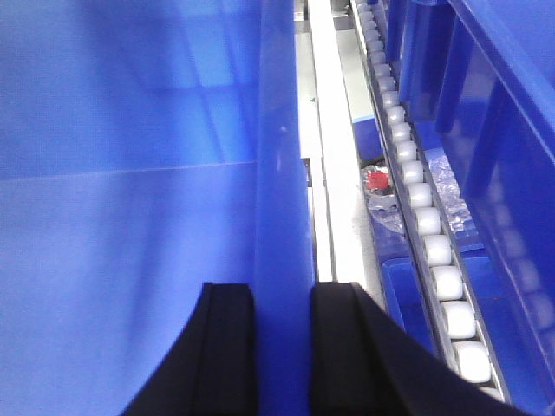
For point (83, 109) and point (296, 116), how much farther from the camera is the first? 12.2 cm more distance.
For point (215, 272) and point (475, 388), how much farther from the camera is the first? 22.5 cm more distance.
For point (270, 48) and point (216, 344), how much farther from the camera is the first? 10.9 cm more distance.
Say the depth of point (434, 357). That's 7.9 cm.
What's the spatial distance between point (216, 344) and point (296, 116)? That's roughly 10.6 cm.
